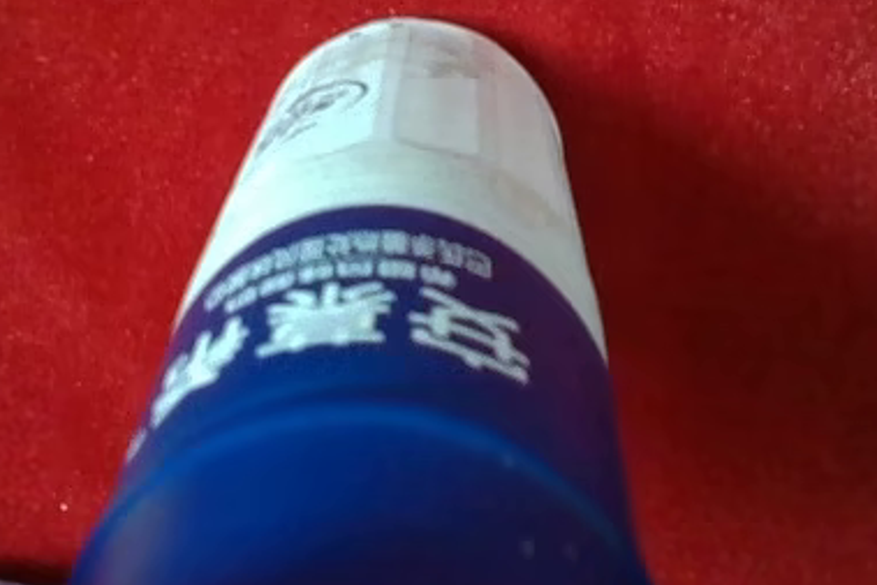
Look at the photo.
Pointing the fingers straight at the bottle at [362, 537] calls for a shift of 0.1 in left and 0.8 in up.
